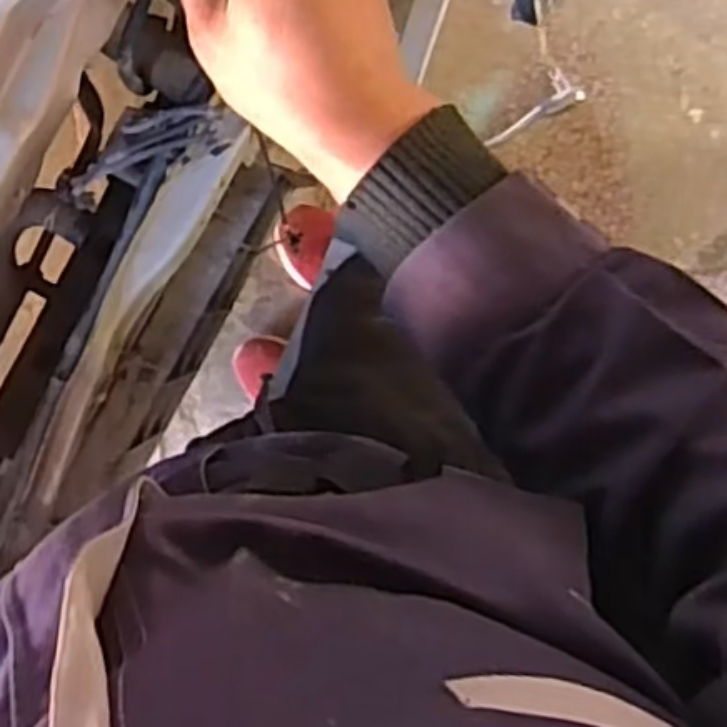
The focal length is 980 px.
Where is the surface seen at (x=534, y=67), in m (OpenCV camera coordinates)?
(0.249, -0.439, 1.445)

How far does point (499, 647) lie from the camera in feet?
1.03

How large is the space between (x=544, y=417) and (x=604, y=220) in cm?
115.5

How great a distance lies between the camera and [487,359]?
16.26 inches

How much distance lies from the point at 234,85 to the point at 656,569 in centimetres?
24.5

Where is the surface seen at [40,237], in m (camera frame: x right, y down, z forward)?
(-0.370, -0.143, 1.078)

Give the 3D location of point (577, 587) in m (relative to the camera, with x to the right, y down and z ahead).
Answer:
(0.069, 0.071, 0.368)

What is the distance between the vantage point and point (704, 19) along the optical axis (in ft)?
4.75

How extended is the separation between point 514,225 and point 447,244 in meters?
0.03

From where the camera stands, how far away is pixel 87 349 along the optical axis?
33.60 inches

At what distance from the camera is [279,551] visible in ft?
1.19

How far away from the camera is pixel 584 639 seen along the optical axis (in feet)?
1.14

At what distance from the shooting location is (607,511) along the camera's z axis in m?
0.40

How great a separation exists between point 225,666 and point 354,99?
0.734 ft

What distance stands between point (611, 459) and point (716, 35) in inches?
49.09

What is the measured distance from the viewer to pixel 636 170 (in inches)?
58.97

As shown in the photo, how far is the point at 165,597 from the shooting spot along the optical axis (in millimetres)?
354
